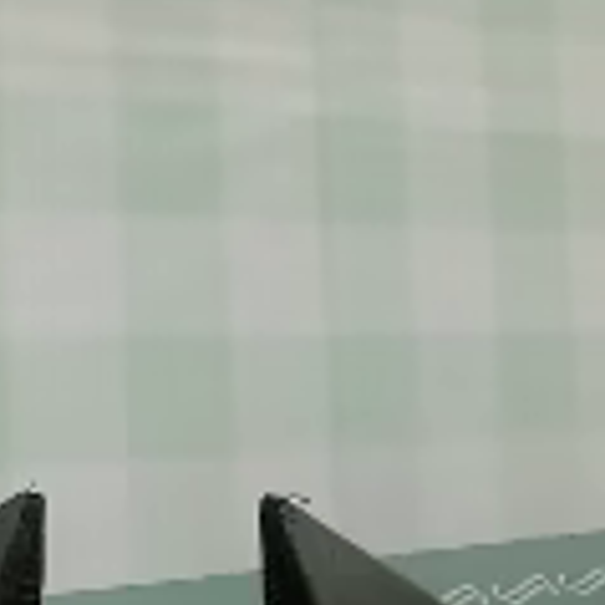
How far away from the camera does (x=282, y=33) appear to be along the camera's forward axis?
427 mm

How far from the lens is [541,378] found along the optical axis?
476mm

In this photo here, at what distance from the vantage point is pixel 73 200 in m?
0.376

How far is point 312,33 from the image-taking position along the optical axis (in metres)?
0.434

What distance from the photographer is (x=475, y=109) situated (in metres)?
0.472

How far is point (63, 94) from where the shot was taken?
37.9cm

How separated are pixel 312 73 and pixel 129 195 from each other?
8.7 centimetres

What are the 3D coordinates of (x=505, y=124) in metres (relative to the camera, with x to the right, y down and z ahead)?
(0.077, -0.068, 0.480)

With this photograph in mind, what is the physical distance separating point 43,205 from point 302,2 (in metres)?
0.126

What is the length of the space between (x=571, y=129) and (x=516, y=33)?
4.5 centimetres

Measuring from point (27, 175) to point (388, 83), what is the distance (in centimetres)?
14.6

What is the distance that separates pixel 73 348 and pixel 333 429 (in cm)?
9.9

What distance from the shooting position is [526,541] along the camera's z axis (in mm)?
463

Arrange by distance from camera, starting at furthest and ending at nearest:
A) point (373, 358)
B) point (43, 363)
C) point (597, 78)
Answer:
point (597, 78) → point (373, 358) → point (43, 363)

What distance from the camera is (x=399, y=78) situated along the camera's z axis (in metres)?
0.454

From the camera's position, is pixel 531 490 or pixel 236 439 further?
pixel 531 490

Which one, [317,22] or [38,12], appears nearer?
[38,12]

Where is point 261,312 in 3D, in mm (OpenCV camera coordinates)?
(-14, 3, 409)

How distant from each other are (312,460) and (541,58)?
191 millimetres

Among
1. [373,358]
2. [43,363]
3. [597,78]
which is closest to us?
[43,363]

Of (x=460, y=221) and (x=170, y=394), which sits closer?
(x=170, y=394)

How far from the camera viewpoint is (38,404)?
0.361 metres

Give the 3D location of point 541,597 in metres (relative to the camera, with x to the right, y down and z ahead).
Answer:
(0.089, 0.111, 0.465)
